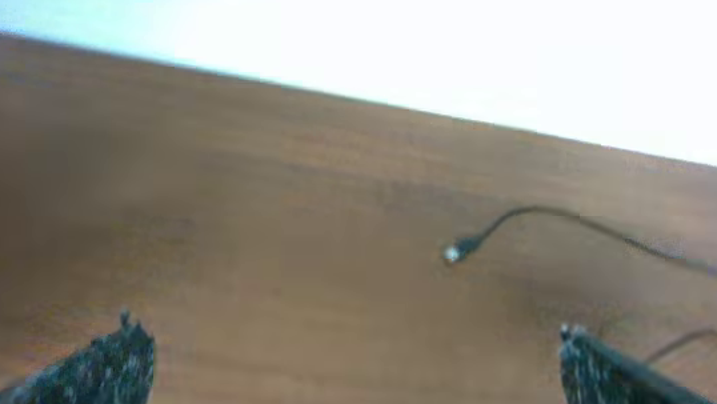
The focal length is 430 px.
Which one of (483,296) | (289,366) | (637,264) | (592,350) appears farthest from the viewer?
(637,264)

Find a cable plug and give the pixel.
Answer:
(455, 250)

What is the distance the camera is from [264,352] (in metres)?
0.352

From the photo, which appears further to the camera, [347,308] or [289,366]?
[347,308]

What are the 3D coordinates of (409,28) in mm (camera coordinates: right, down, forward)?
(63, -211, 525)

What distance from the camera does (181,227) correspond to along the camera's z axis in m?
0.421

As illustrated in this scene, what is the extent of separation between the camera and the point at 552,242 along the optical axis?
0.460m

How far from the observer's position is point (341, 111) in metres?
0.563

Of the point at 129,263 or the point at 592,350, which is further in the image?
the point at 129,263

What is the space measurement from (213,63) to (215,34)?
0.045 metres

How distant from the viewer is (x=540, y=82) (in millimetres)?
551

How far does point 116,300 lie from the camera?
36.7 centimetres

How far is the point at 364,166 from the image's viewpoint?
0.503m

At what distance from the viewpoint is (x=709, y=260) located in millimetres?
466

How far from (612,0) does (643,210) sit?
9.56 inches

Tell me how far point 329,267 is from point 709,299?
0.390 meters

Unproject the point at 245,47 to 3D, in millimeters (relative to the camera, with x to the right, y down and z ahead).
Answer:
(-149, -205, 576)

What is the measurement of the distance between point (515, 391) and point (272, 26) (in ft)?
1.600
